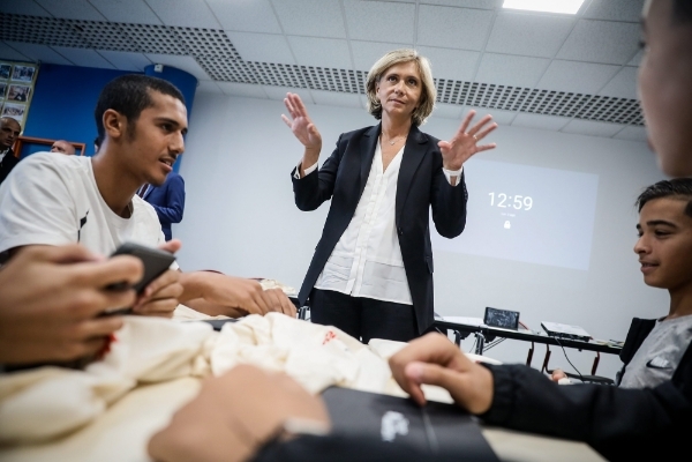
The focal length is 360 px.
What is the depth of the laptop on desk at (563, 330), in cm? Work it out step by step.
Edges: (542, 327), (590, 335)
Actual span ~ 36.9 cm
Span in pixels = sqrt((590 - 542)**2 + (335 - 327)**2) = 49 px
Depth = focal length * actual span / span in pixels = 360 * 36.9 / 49 = 271.1 cm
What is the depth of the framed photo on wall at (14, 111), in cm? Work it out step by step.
Edges: (2, 107), (24, 113)
Actual span ~ 30.0 cm
Span in pixels = sqrt((24 - 2)**2 + (113 - 107)**2) = 23 px
Depth = focal length * actual span / span in pixels = 360 * 30.0 / 23 = 469.6 cm
